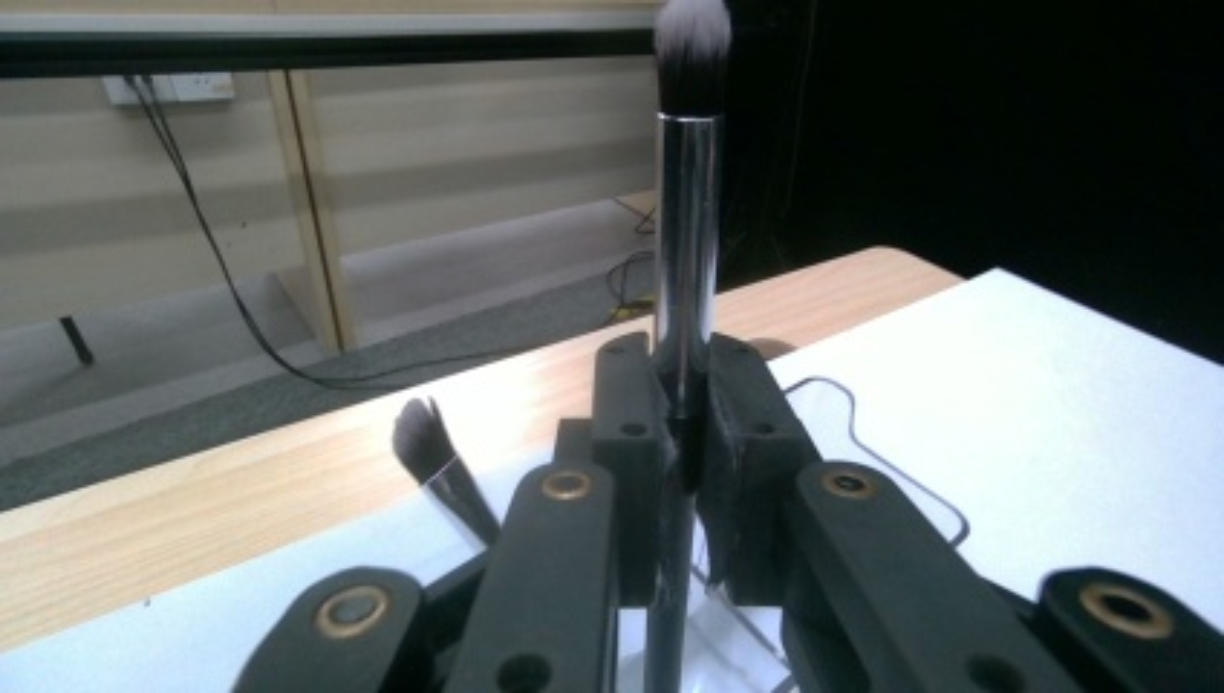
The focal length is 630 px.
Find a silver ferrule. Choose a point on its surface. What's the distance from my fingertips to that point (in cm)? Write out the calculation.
Where the fingertips would meet: at (666, 387), depth ≈ 11.4 cm
Silver ferrule: at (691, 137), depth ≈ 8.0 cm
Forward = object depth − fingertip depth = 8.0 − 11.4 = -3.4 cm
Right of the fingertips ≈ 0.0 cm
Down from the fingertips ≈ -3.4 cm
Straight-line distance = √(forward² + right² + down²) = √((-3.4)² + 0.0² + (-3.4)²) = 4.8 cm
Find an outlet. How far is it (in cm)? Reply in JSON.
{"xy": [191, 88], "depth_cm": 99.4}
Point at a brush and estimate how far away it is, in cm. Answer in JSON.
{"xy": [431, 460], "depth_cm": 11.8}
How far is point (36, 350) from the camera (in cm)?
136.5
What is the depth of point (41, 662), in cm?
20.5
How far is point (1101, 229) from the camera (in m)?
0.882
